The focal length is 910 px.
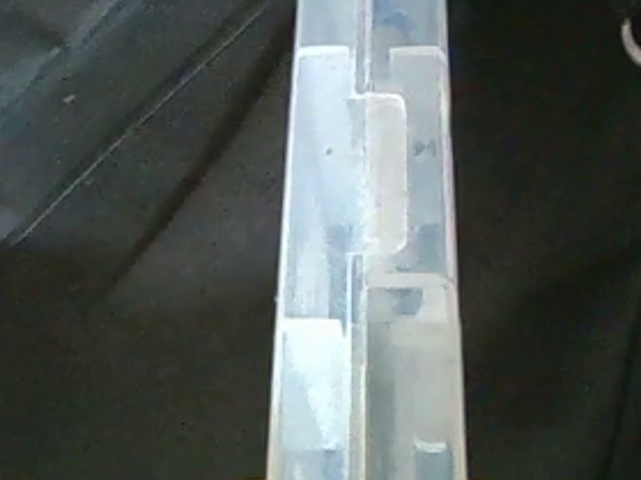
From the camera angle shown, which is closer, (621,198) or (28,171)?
(621,198)

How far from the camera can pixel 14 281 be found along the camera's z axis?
0.944 feet

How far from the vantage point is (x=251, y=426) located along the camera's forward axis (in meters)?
0.233

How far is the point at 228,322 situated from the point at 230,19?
0.076 metres

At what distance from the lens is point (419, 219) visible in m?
0.090

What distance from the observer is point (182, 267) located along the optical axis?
0.230 meters

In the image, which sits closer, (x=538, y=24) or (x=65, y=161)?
(x=538, y=24)

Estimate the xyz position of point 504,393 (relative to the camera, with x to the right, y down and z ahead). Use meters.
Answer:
(0.039, 0.032, 0.189)

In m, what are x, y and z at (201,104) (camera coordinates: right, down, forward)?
(-0.027, -0.031, 0.207)

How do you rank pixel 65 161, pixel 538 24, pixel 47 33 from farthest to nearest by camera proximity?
pixel 65 161
pixel 47 33
pixel 538 24

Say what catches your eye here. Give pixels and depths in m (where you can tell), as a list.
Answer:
- clear plastic case [368, 256]
- bag [83, 49]: 0.214 m

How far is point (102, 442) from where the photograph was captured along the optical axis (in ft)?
0.882

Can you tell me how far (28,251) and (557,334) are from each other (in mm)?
169

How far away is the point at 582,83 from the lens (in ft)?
0.538

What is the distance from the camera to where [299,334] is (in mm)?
85

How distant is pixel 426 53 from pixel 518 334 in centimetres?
9.9

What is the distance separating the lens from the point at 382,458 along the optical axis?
0.078 meters

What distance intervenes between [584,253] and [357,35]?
0.090 metres
